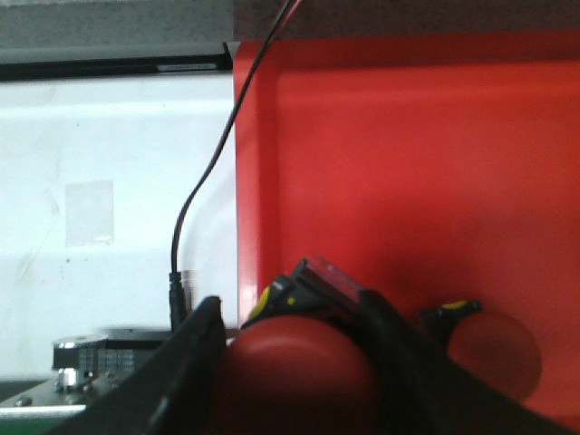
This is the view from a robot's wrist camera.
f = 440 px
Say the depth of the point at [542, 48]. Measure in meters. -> 0.279m
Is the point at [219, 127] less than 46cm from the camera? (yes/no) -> yes
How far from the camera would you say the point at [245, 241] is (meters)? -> 0.249m
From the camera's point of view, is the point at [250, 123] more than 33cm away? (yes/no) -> no
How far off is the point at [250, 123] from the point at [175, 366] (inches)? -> 7.8in
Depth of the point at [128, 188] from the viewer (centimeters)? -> 29.0cm
